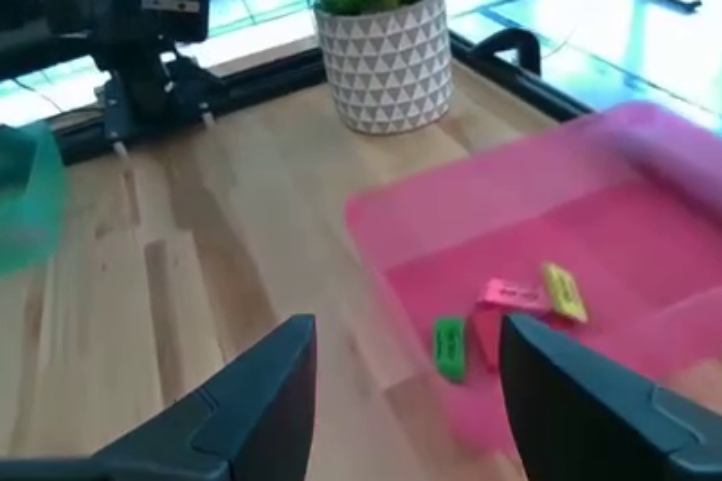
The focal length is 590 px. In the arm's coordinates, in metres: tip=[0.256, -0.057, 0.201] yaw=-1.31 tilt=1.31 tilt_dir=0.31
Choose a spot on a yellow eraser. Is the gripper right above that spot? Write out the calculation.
Yellow eraser: pixel (559, 280)
Where the gripper would land: below the picture
Error right in the picture ≈ 0.089 m
Error up in the picture ≈ 0.222 m
Picture right, in the arm's axes = (cos(yaw), sin(yaw)) = (cos(-1.31), sin(-1.31)) = (0.258, -0.966)
Picture up, in the arm's axes = (-sin(yaw), cos(yaw)) = (0.966, 0.258)
Move = error right × picture right + error up × picture up = 0.089 × (0.258, -0.966) + 0.222 × (0.966, 0.258) = (0.237, -0.029) m
Target = tip + move = (0.256, -0.057) + (0.237, -0.029) = (0.493, -0.086) m
Length of the move = √(0.237² + (-0.029)²) = 0.239 m
Lined up (within 0.02 m)? 0.239 ≥ 0.02, so no
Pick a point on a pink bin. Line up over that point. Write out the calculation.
Pink bin: pixel (703, 242)
Where the gripper would land: below the picture
Error right in the picture ≈ 0.199 m
Error up in the picture ≈ 0.257 m
Picture right, in the arm's axes = (cos(yaw), sin(yaw)) = (cos(-1.31), sin(-1.31)) = (0.258, -0.966)
Picture up, in the arm's axes = (-sin(yaw), cos(yaw)) = (0.966, 0.258)
Move = error right × picture right + error up × picture up = 0.199 × (0.258, -0.966) + 0.257 × (0.966, 0.258) = (0.300, -0.126) m
Target = tip + move = (0.256, -0.057) + (0.300, -0.126) = (0.556, -0.183) m
Length of the move = √(0.300² + (-0.126)²) = 0.325 m
Lined up already (within 0.02 m)? 0.325 ≥ 0.02, so no
